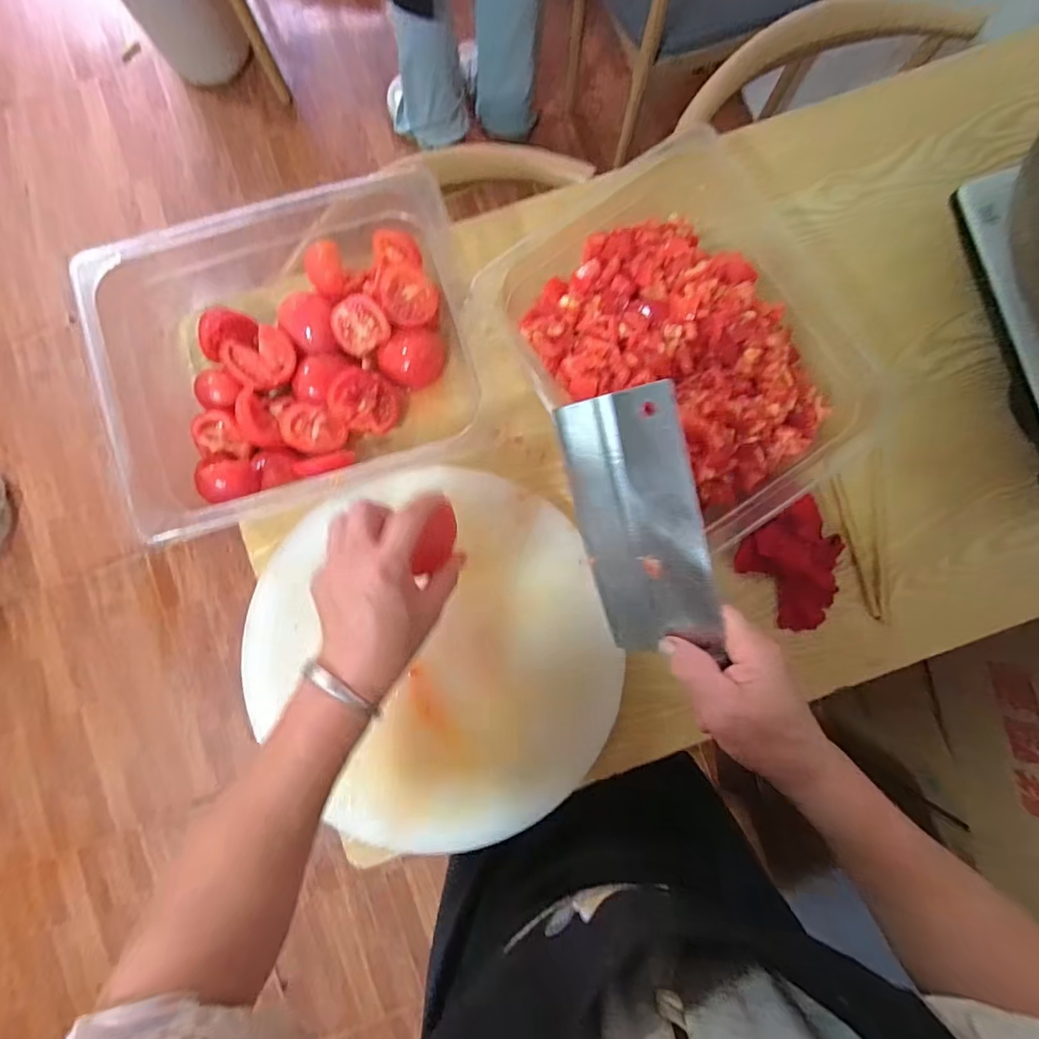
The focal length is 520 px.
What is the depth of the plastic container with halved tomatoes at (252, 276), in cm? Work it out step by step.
Opposite edges: (95, 394), (462, 293)
Physical size: about 36.7 cm
Size in pixels = sqrt((462 - 95)^2 + (394 - 293)^2) = 381 px
Depth = focal length * physical size / size in pixels = 520 * 36.7 / 381 = 50.1 cm
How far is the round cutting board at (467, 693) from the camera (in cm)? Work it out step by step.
Opposite edges: (430, 465), (430, 855)
Physical size: about 38.5 cm
Size in pixels = 855 - 465 = 390 px
Depth = focal length * physical size / size in pixels = 520 * 38.5 / 390 = 51.3 cm
